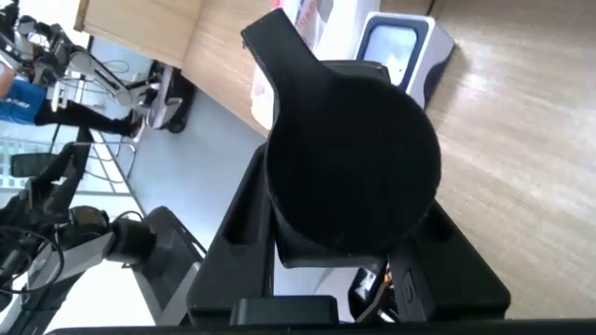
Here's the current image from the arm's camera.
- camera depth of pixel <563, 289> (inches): 10.5
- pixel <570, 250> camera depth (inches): 10.5
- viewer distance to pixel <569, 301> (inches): 10.4
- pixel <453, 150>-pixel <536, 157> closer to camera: pixel <536, 157>
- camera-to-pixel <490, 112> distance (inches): 12.6
